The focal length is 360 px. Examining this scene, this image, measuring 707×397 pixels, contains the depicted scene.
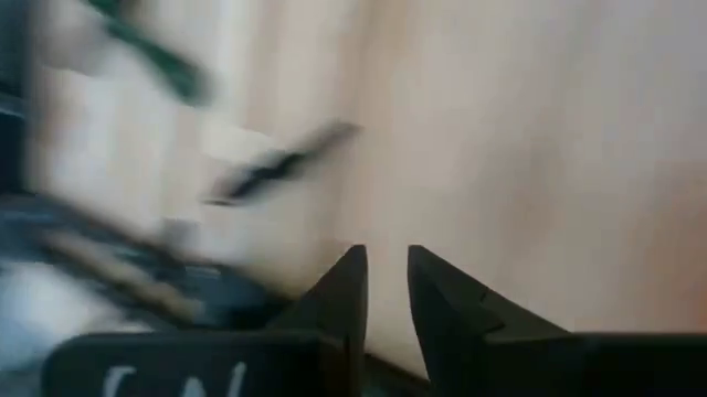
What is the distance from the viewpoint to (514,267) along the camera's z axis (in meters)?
0.220

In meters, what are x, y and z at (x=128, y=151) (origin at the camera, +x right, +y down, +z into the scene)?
(-0.227, -0.050, 0.353)

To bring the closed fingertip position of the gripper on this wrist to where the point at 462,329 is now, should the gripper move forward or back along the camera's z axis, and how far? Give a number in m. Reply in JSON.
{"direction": "back", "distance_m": 0.044}

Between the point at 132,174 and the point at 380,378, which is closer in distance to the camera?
the point at 380,378

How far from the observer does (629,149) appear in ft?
0.629

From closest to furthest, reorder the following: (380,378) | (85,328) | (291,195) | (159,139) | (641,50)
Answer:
(641,50) < (380,378) < (291,195) < (159,139) < (85,328)

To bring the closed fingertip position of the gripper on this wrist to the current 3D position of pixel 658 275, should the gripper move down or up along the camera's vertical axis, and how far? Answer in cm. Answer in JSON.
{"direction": "down", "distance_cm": 2.1}

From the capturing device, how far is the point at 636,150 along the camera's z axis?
19.0 centimetres

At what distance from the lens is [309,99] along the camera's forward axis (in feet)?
0.878

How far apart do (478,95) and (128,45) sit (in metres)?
0.306

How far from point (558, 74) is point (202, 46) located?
0.275 meters

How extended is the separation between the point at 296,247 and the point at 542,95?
19.9 cm

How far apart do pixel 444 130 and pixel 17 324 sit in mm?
570

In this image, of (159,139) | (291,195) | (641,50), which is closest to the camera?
(641,50)

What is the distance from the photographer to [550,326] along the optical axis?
2.49 inches

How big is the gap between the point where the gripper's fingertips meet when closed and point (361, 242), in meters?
0.150

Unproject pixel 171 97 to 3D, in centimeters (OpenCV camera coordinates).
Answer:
(-16.8, -9.5, 32.4)

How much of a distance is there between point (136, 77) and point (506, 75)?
33.1 centimetres

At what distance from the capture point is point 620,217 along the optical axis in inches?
7.71

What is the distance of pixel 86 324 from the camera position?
38.8 centimetres

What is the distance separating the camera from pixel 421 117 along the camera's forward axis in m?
0.235

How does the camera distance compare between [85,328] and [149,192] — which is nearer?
[149,192]

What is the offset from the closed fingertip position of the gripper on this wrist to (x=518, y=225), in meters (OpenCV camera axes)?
(0.089, -0.005, 0.107)

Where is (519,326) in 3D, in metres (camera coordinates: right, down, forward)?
(0.028, 0.021, 0.060)

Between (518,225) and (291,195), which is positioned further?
(291,195)

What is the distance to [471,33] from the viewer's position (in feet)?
0.718

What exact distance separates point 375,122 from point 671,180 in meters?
0.170
